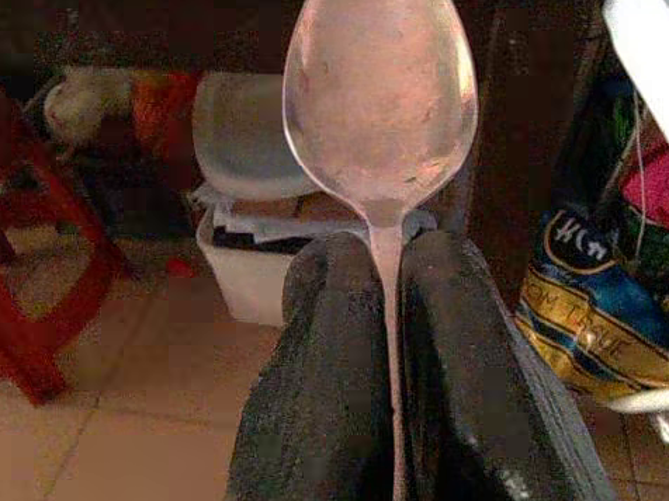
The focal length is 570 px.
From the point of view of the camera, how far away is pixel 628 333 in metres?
0.718

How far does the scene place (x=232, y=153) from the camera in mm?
919

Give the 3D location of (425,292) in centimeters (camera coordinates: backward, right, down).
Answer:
(-7.8, 1.2, 0.6)

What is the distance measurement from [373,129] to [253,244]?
2.554 feet

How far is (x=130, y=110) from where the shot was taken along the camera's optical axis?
104.1 centimetres

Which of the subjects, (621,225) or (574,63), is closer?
(574,63)

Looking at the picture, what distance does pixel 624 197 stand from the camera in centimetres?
82.4

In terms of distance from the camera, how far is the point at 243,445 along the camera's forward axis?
0.062 metres

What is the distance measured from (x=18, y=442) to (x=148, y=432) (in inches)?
8.06

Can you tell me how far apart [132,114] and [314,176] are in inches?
39.91

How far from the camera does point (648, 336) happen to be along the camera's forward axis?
71.0 centimetres

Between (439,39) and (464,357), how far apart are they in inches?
3.18

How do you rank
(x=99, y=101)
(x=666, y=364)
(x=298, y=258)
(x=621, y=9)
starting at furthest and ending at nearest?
1. (x=99, y=101)
2. (x=666, y=364)
3. (x=621, y=9)
4. (x=298, y=258)

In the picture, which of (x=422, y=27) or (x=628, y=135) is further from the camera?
(x=628, y=135)

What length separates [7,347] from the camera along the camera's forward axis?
87.3cm

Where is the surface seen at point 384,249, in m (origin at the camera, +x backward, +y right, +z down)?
(-0.111, 0.010, 0.000)

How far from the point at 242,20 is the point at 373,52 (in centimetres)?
31.8

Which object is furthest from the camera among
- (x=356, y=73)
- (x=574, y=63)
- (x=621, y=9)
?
(x=574, y=63)

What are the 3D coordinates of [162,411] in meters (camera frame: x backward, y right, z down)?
(-0.929, -0.276, 0.258)

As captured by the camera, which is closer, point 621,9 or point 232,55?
point 621,9

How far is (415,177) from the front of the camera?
4.73 inches

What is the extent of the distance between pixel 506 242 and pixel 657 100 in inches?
10.64

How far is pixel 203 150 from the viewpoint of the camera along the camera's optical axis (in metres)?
0.926
